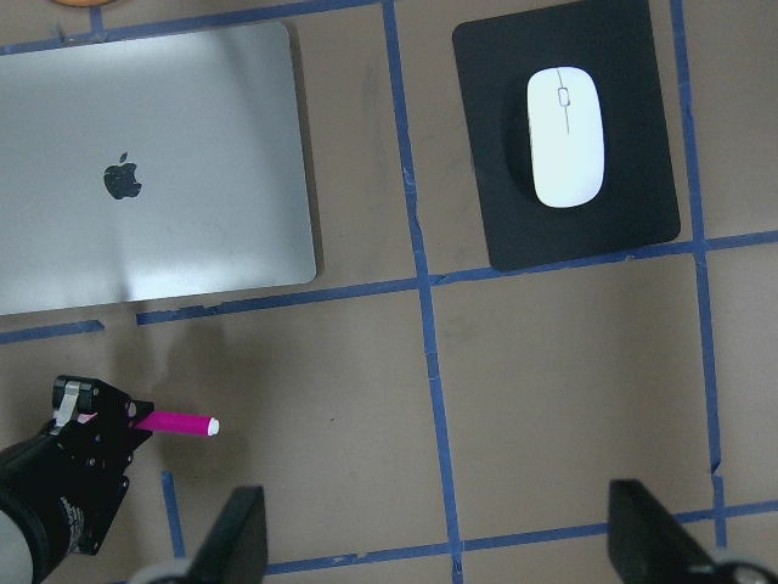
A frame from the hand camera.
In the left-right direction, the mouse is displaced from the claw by 12 cm right.
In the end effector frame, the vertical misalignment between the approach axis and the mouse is 18 cm up.
